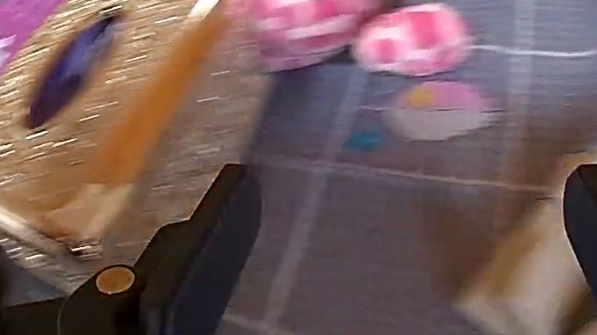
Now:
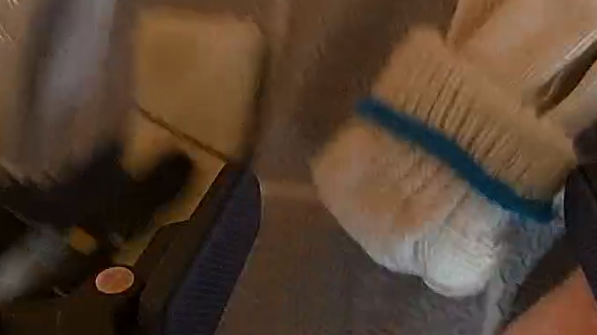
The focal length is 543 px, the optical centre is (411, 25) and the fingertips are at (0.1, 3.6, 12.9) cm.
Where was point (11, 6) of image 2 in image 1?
[221, 159]
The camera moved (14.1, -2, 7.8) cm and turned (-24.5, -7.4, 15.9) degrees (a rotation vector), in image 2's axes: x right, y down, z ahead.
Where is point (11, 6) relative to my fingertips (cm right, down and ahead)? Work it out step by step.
Same point in image 1: (221, 159)
Lens distortion: too large to triangulate
Estimated depth ≈ 21.9 cm
Right of the camera ≈ -20.1 cm
Down from the camera ≈ -0.9 cm
From the fingertips = (right, down, depth) - fingertips = (-20.1, -0.9, 21.9) - (0.1, 3.6, 12.9) = (-20.2, -4.5, 9.0) cm
Between the fingers? no
